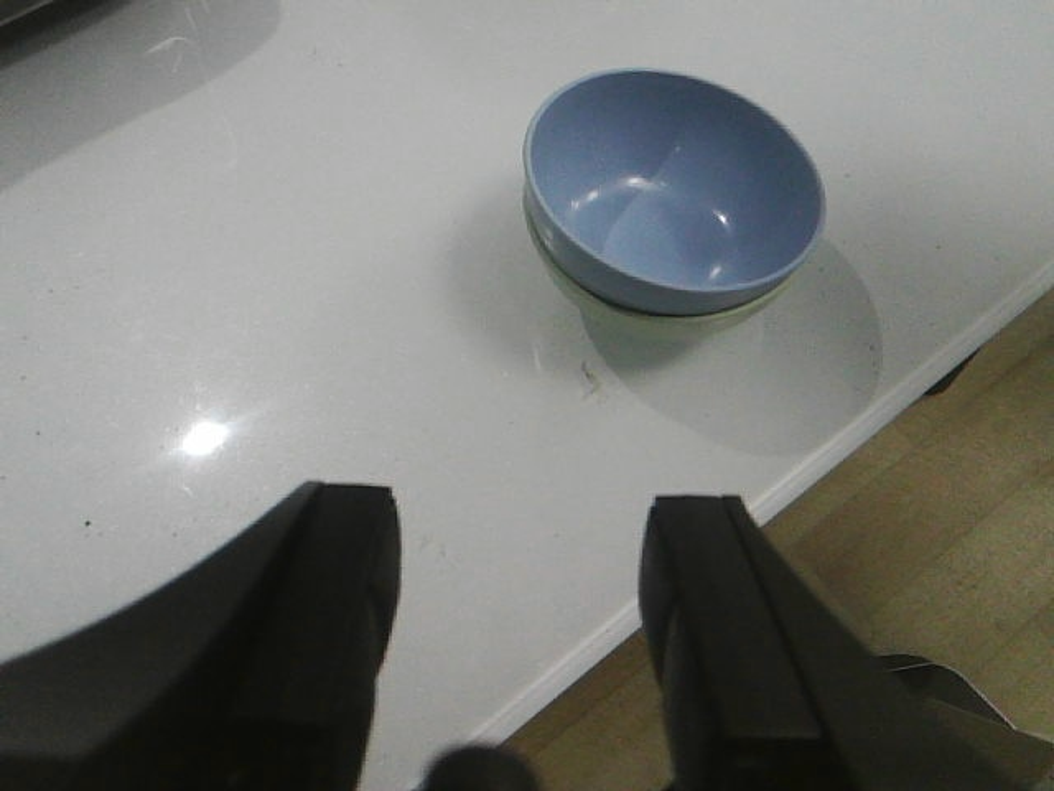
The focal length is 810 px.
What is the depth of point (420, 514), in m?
0.358
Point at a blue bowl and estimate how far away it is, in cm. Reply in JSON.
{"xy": [676, 187], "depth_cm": 41.0}
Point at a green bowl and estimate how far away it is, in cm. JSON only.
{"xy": [725, 315], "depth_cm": 33.3}
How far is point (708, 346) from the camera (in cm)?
39.3
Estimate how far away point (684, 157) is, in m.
0.407
